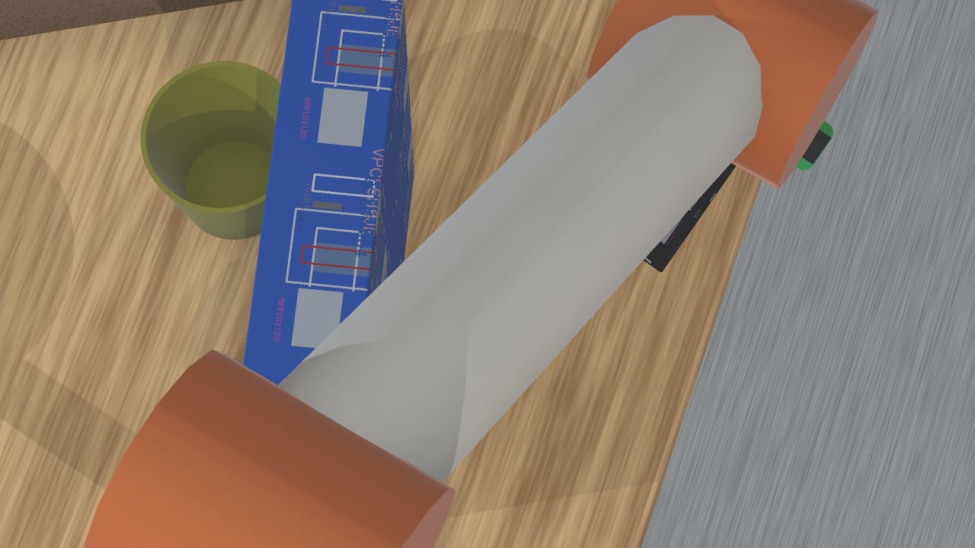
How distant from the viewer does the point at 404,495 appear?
2.737 feet

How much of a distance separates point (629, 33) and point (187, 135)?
55.2cm

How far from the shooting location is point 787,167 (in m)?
1.07

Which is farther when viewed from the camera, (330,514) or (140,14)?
(140,14)

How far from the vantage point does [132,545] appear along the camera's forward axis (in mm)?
835

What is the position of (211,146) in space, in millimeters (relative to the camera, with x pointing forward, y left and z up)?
(1587, 165, 76)

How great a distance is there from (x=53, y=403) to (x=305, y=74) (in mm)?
333

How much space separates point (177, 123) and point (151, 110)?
0.129 feet

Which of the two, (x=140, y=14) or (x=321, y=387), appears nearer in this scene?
(x=321, y=387)

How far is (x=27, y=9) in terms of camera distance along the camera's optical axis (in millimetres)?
1576

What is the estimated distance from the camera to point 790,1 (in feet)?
3.46

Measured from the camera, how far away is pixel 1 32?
1.60m

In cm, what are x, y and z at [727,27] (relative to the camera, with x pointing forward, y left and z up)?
(104.7, -9.5, 9.7)

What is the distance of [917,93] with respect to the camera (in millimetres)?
2410

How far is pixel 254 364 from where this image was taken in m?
1.27

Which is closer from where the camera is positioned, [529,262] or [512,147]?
[529,262]

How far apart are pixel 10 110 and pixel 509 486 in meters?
0.38
